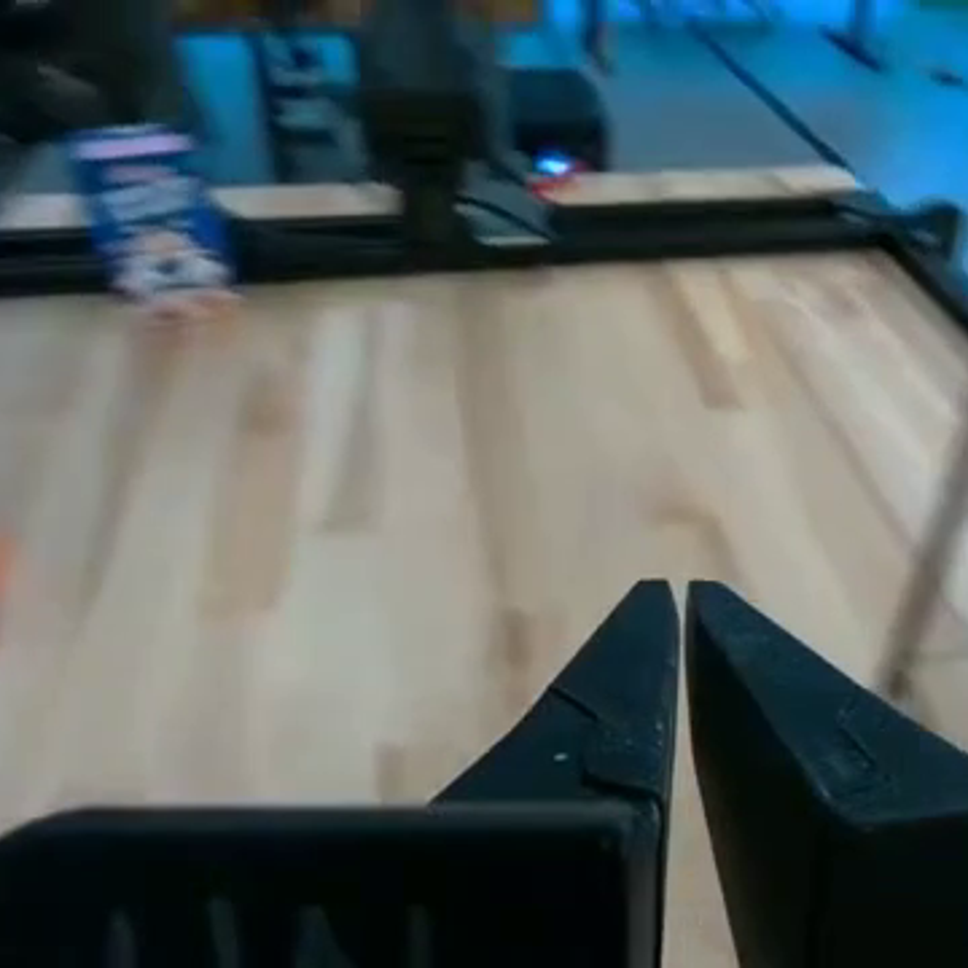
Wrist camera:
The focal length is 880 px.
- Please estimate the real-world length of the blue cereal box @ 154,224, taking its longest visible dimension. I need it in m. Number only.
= 0.118
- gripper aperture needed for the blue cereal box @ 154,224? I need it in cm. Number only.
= 7.5
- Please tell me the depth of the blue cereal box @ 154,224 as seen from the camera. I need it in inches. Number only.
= 21.7
